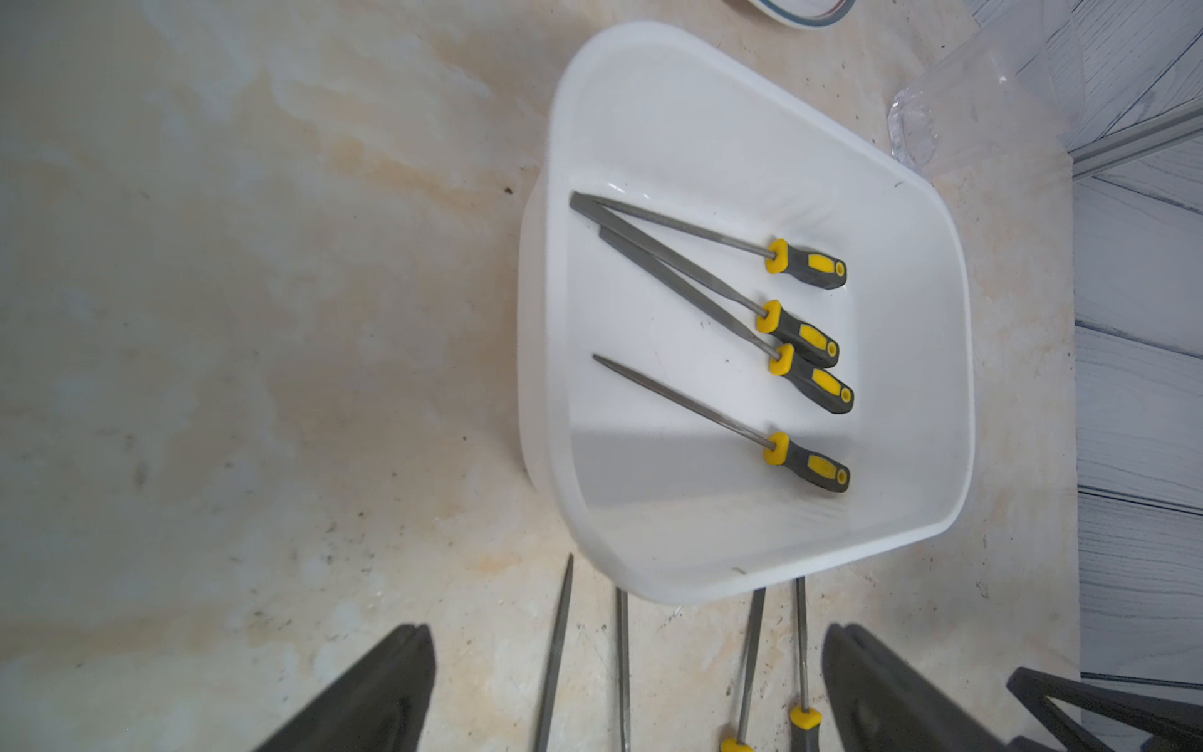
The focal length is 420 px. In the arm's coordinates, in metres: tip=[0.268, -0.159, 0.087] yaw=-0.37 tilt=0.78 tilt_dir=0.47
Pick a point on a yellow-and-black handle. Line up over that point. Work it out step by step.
Yellow-and-black handle: pixel (808, 264)
Where the gripper would land: (501, 547)
Error right in the image ≈ 0.162 m
Error up in the image ≈ 0.124 m
Image right, in the arm's axes = (cos(yaw), sin(yaw)) = (cos(-0.37), sin(-0.37)) = (0.932, -0.362)
Image up, in the arm's axes = (-sin(yaw), cos(yaw)) = (0.362, 0.932)
Move = error right × image right + error up × image up = 0.162 × (0.932, -0.362) + 0.124 × (0.362, 0.932) = (0.196, 0.057) m
Target = tip + move = (0.268, -0.159) + (0.196, 0.057) = (0.464, -0.102) m
Length of the move = √(0.196² + 0.057²) = 0.204 m
Lined up already (within 0.02 m)? 0.204 ≥ 0.02, so no
